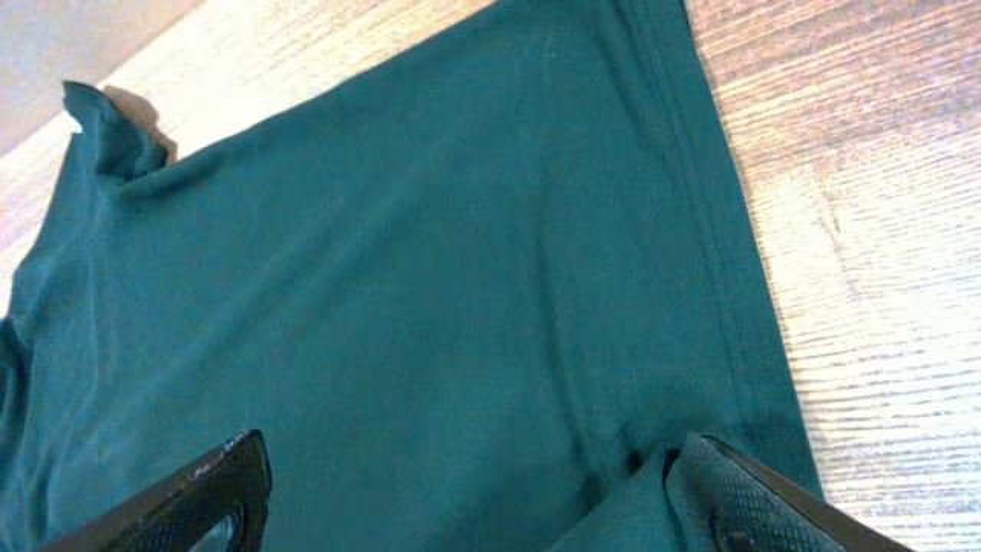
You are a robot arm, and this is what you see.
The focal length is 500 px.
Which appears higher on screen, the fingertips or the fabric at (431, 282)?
The fabric at (431, 282).
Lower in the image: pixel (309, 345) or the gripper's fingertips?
The gripper's fingertips.
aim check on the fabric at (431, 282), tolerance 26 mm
Nope.
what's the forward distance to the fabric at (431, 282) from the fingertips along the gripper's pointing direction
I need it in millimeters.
158 mm.
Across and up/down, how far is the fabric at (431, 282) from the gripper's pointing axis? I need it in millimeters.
29 mm to the left, 39 mm down.
